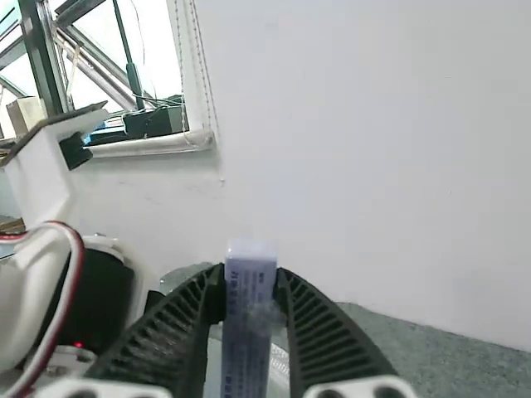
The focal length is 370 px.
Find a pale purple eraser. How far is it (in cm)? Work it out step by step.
Pixel: (247, 332)
Edge pixels: (225, 320), (271, 322)
Apparent size = √((271 - 225)² + (322 - 320)²) = 46 px
Real size ≈ 1.6 cm
Distance from the camera = focal length × real size / apparent size = 370 × 1.6 / 46 = 12.9 cm
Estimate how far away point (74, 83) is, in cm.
111.4
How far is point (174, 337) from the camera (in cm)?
9.1
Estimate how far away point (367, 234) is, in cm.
51.3
